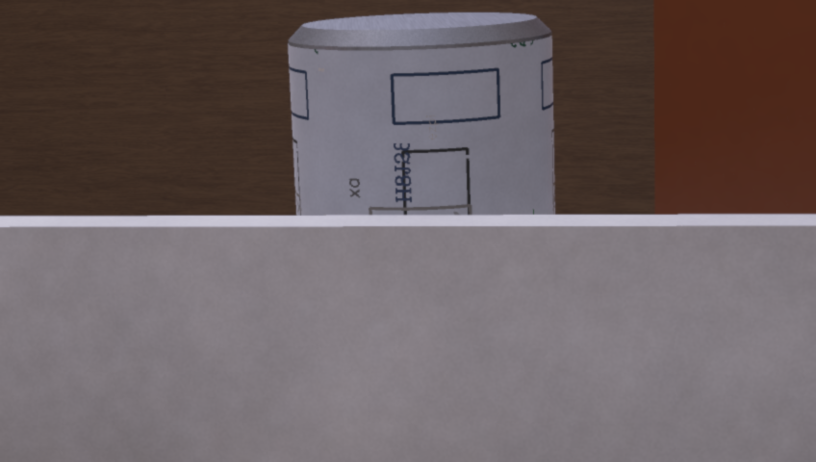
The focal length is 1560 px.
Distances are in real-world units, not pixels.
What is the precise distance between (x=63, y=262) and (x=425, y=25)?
126mm

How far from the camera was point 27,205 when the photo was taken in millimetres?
3606

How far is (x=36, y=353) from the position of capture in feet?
1.144

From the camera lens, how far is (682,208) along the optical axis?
5.610 feet

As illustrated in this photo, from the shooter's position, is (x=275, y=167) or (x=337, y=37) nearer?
(x=337, y=37)

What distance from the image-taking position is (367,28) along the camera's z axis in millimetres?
415

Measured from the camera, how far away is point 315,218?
0.341 meters

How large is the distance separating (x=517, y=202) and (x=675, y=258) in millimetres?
105

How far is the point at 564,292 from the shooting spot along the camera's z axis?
1.067ft

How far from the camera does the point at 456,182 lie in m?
0.411

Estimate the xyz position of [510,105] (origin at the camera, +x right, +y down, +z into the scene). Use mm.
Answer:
(27, -33, 414)

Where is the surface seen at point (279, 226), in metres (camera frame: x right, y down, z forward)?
(-0.027, -0.001, 0.333)

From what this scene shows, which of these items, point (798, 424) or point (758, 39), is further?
point (758, 39)

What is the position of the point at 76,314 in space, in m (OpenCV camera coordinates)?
(-0.073, 0.018, 0.345)

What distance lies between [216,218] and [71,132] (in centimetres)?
328.3

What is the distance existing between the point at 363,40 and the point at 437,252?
0.320 ft

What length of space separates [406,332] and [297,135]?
0.114 metres

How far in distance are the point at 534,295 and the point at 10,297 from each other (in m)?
0.117

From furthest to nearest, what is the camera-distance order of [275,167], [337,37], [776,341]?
[275,167] > [337,37] > [776,341]

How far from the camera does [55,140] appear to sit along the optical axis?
355.4 centimetres

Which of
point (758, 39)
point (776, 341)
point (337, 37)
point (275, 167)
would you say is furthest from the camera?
point (275, 167)

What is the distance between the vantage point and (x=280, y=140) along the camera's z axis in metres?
3.413
